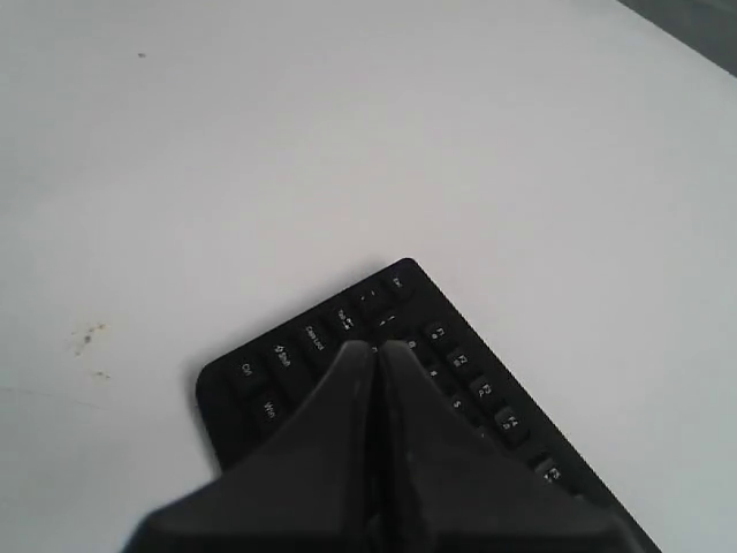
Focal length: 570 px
Along the tool axis, the keyboard at (276,361) sits beyond the tool tip by 6.1 inches.
The TCP must translate sideways to align with the keyboard at (276,361), by 1.8 inches left.
